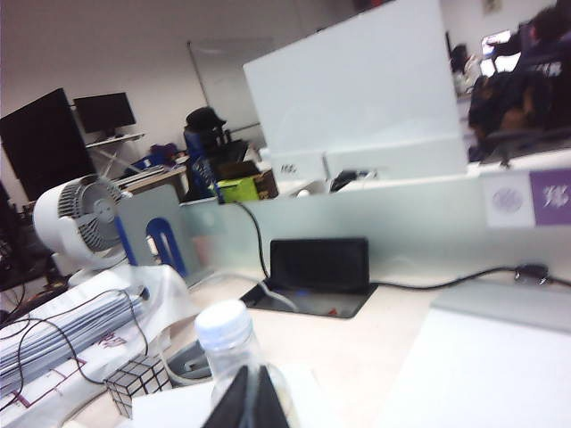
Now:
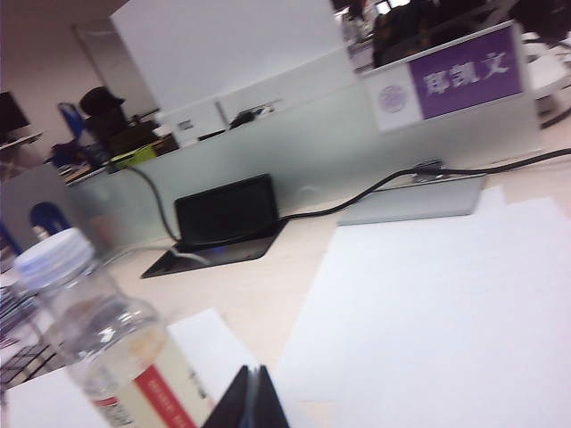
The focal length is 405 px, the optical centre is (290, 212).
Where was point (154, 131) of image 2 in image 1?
[257, 165]
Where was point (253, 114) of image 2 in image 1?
[358, 175]
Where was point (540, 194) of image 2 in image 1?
out of view
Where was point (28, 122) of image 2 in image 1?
[134, 122]
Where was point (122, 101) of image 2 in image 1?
[224, 122]
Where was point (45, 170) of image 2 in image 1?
[163, 191]
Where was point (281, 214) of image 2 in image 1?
[371, 277]
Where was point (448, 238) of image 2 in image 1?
[547, 354]
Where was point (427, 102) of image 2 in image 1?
[543, 211]
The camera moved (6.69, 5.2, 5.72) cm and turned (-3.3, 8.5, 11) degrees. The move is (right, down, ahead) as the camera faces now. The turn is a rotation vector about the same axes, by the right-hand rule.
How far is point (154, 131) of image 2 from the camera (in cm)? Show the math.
In image 1: (257, 165)
Lens distortion: small
Corrected for the turn = (257, 165) rotated by (3.3, -8.5, -11) degrees = (184, 153)
Disparity in x = 184 − 154 = 30 px
Pixels from centre = 184 − 290 = -106 px
Depth = (focal length × move right − pixels from centre × move ahead) ÷ disparity = (405 × 6.69 − (-106) × 5.72) ÷ 30 = (2709.45 − (-606.32)) ÷ 30 = 3315.77 ÷ 30 = 110.5 cm
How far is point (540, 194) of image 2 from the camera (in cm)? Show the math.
In image 1: out of view, so can't triangulate
Estimated depth ≈ 44.0 cm
